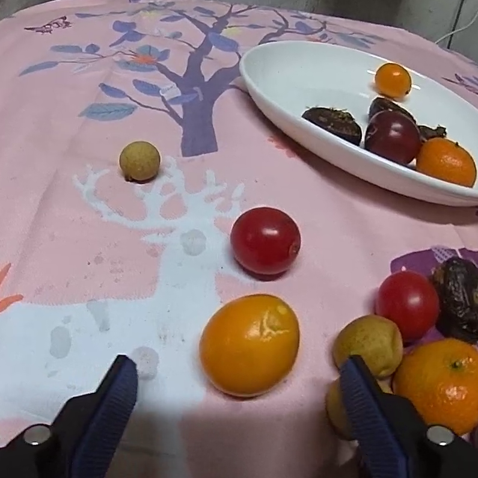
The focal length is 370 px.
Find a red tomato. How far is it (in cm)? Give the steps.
Position in the image: (266, 240)
Opposite edges: (229, 242), (300, 242)
Size in pixels = 300 - 229 = 71 px
Real size ≈ 3.1 cm
Distance from the camera = focal length × real size / size in pixels = 370 × 3.1 / 71 = 16.2 cm
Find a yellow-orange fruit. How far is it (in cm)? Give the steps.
Position in the image: (249, 344)
Opposite edges: (205, 375), (296, 315)
Size in pixels = √((296 - 205)² + (375 - 315)²) = 109 px
Real size ≈ 3.7 cm
Distance from the camera = focal length × real size / size in pixels = 370 × 3.7 / 109 = 12.6 cm
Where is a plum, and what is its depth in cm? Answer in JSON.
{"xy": [392, 137], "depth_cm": 21.2}
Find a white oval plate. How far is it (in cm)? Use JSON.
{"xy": [302, 72], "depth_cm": 31.9}
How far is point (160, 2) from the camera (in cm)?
46.6
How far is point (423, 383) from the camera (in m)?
0.122
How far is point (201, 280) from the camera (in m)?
0.167
